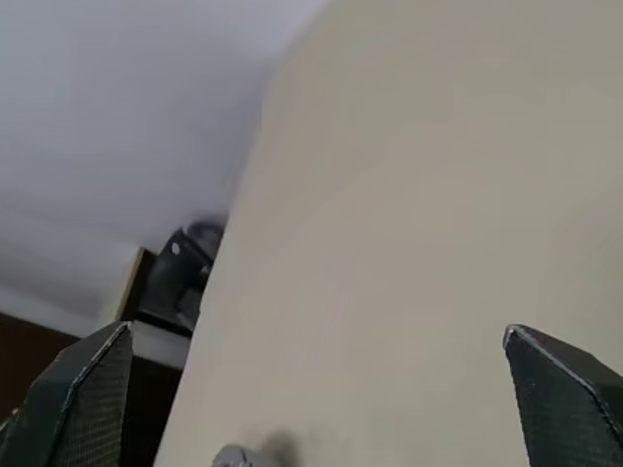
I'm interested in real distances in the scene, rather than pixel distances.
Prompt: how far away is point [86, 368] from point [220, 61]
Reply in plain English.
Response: The distance is about 82.4 cm.

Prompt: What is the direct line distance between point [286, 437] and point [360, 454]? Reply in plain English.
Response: Around 8.0 cm.

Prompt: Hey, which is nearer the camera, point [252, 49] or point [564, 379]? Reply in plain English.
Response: Should be point [564, 379].

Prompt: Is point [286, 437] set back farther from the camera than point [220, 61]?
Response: no

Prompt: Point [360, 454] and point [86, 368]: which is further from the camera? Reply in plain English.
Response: Point [360, 454], it's more distant.

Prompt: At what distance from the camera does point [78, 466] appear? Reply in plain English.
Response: Maybe 7.1 cm.

